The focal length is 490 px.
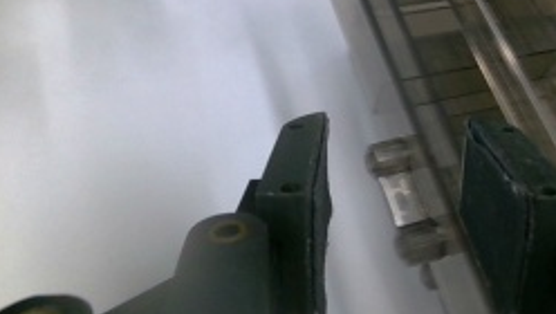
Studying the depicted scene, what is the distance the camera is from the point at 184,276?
0.07 m

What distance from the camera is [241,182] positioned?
226 millimetres

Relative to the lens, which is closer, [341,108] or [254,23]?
[341,108]

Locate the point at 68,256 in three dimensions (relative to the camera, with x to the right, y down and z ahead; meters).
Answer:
(-0.084, 0.040, 0.216)

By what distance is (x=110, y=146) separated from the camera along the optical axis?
237mm

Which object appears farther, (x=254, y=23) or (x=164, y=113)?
(x=254, y=23)

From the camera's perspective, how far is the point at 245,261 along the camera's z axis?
7.0cm

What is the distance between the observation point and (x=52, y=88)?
0.25m

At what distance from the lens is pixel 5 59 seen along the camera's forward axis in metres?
0.26

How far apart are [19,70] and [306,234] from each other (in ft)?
0.75

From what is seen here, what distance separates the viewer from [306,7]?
0.890ft

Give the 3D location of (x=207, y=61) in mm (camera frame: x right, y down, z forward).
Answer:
(-35, -50, 257)

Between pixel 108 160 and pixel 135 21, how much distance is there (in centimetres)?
8.2

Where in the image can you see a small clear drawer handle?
[395,187]

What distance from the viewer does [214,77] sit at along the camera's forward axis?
252mm

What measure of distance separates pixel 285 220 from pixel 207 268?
15 mm

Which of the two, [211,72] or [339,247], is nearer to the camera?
[339,247]

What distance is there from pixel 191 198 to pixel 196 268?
156 mm
